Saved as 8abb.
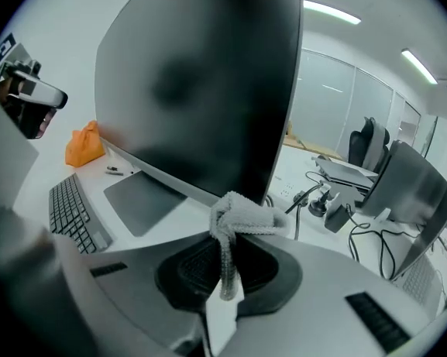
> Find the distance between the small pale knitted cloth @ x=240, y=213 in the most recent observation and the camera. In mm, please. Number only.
87
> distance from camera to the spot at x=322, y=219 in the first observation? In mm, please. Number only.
221
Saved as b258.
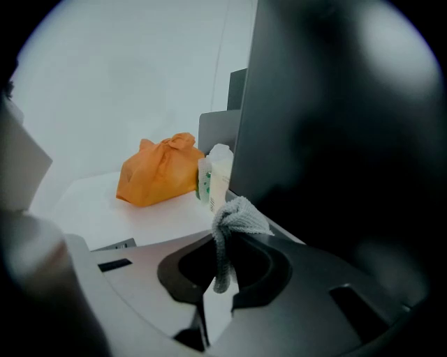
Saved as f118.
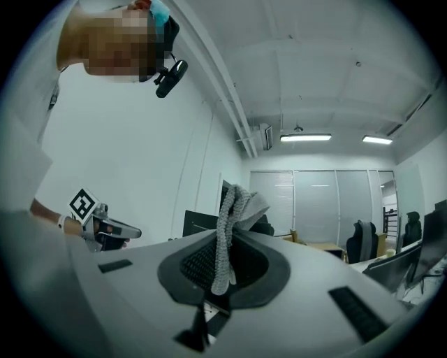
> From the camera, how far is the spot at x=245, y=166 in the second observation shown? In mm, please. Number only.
97
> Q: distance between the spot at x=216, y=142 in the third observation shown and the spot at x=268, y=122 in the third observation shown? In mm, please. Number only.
1824
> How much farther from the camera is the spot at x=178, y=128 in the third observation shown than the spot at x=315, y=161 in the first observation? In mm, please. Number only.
479
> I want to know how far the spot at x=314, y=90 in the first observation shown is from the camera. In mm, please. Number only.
1494
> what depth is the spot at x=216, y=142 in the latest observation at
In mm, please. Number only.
1788
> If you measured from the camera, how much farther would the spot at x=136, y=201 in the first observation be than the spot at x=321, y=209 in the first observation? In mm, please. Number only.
34
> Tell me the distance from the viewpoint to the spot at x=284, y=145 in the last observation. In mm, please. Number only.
2806
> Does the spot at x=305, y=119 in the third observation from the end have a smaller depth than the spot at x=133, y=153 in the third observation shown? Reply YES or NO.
NO
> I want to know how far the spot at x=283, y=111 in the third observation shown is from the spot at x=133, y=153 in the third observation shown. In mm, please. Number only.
2748
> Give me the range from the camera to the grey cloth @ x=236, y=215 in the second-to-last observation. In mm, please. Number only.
80
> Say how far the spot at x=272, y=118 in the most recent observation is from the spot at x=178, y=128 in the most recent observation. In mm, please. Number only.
2486
